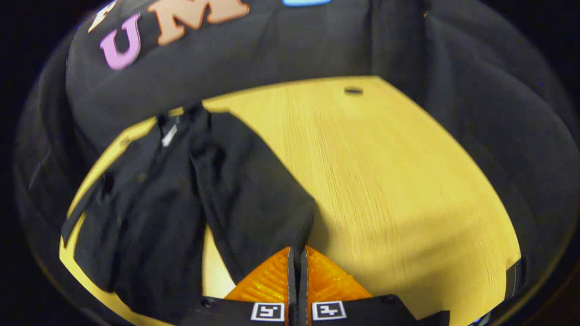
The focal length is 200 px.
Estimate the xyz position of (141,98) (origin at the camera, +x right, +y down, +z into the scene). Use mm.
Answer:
(-670, -361, 653)

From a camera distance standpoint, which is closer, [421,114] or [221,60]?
[421,114]

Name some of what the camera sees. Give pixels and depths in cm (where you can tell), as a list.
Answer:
- garment (155,215)
- sleeve (250,192)
- table (392,192): 22.6 cm

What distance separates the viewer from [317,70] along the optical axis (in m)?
0.652

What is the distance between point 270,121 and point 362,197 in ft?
0.921

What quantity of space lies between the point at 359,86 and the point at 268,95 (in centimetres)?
28.7

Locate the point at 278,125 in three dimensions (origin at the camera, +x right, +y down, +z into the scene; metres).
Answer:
(-0.024, -0.089, 0.402)

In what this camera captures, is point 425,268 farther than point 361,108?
No

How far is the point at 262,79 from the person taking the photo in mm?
674

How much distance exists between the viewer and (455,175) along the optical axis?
22.7 cm

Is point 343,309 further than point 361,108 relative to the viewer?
No

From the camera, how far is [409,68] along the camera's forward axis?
626 millimetres

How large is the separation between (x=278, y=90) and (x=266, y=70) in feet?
0.443

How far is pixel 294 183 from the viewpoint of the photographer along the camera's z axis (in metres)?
0.253

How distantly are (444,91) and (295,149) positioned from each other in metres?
0.818

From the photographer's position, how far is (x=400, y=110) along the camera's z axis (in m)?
0.404

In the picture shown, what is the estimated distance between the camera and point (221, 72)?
0.643 m

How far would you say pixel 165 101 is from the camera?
0.692 m
